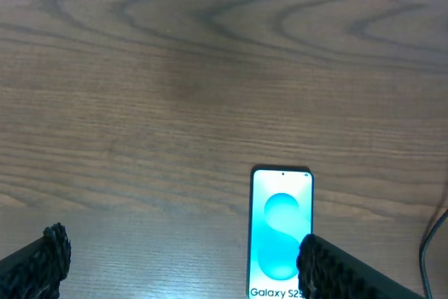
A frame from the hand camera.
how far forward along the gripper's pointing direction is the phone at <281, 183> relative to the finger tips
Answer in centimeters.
21.2 cm.
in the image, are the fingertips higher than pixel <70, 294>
Yes.
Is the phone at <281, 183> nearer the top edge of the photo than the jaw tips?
Yes.
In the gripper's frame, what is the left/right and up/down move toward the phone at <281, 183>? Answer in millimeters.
117 mm to the right, then 105 mm down.
